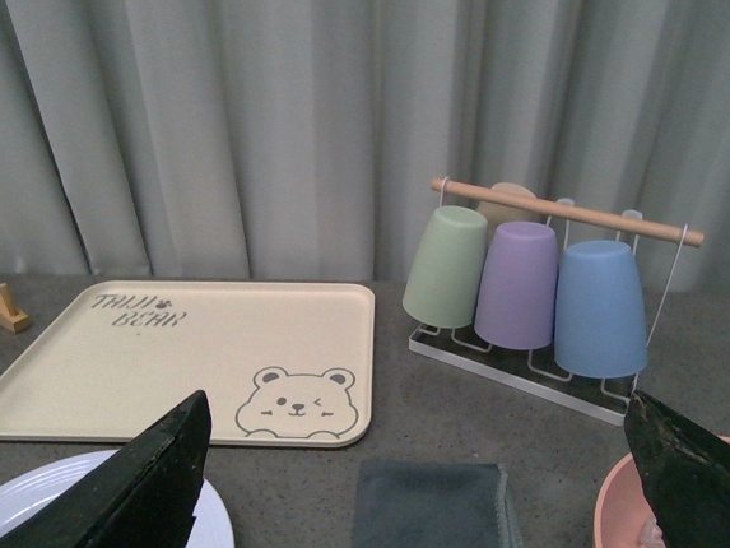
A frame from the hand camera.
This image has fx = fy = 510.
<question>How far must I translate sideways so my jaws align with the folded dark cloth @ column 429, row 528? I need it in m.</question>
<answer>0.039 meters to the right</answer>
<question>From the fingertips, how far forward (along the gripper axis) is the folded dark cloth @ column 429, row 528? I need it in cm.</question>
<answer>16.2 centimeters</answer>
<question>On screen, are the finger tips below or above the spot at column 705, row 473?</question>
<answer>above</answer>
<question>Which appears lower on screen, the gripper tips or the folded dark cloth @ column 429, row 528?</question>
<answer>the folded dark cloth @ column 429, row 528</answer>
